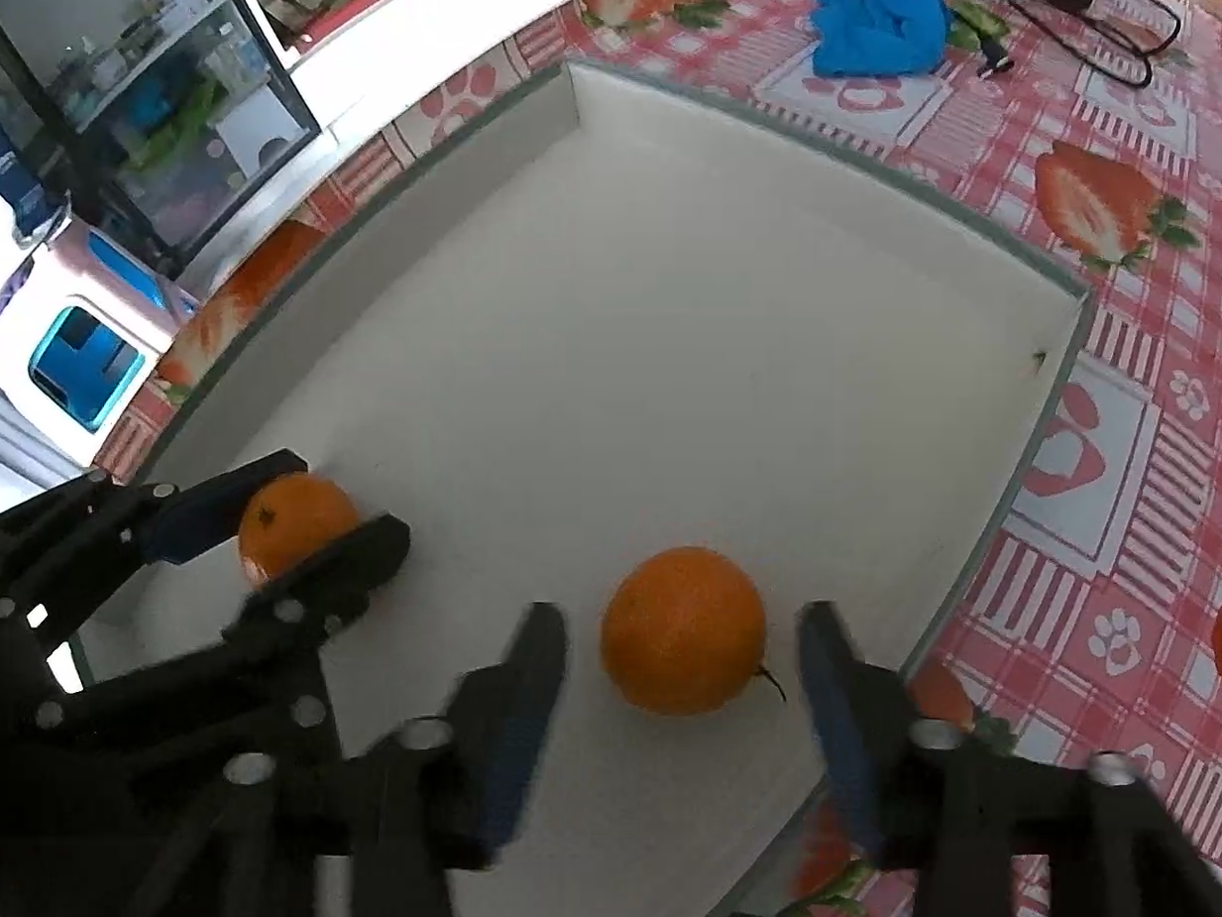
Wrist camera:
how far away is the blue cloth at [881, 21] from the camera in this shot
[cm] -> 24 cm from the camera.
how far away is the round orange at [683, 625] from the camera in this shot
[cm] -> 12 cm from the camera.
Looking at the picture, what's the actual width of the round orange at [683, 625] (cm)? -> It measures about 4 cm.
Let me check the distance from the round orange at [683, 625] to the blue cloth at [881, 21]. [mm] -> Best guess: 299 mm.
